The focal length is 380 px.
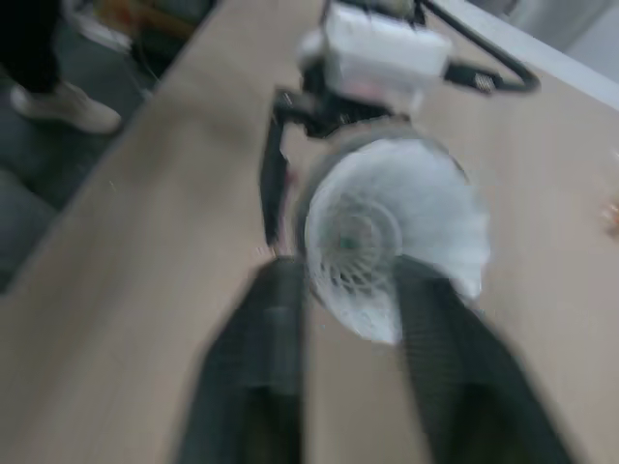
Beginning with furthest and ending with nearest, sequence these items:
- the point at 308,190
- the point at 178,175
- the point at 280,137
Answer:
1. the point at 178,175
2. the point at 280,137
3. the point at 308,190

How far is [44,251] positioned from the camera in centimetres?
21.2

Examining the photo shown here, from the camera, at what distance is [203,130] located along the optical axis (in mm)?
296

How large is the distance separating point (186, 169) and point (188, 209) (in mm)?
34

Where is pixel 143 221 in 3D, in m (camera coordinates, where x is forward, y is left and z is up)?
(0.241, 0.108, 0.007)

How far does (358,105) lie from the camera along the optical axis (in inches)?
7.08

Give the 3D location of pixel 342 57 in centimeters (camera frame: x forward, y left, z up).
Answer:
(14.1, -1.2, 6.6)

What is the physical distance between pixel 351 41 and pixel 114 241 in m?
0.179

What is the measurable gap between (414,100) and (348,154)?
0.207 feet

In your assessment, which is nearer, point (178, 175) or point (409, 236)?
point (409, 236)

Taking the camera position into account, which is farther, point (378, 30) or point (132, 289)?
point (132, 289)

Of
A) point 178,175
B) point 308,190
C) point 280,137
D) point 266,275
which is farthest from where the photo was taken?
point 178,175

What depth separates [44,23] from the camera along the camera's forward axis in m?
0.841

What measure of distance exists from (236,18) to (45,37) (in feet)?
2.479

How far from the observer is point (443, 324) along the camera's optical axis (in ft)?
0.223

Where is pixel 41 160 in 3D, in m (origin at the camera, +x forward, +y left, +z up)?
(0.975, 0.708, 0.190)

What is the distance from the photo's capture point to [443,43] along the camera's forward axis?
0.141 meters

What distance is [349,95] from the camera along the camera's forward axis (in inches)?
6.46

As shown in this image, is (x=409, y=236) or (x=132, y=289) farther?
(x=132, y=289)

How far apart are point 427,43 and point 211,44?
0.269 m

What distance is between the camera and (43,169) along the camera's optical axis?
967mm

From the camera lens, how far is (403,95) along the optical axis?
15.8 cm

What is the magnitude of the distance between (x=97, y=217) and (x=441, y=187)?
8.06 inches
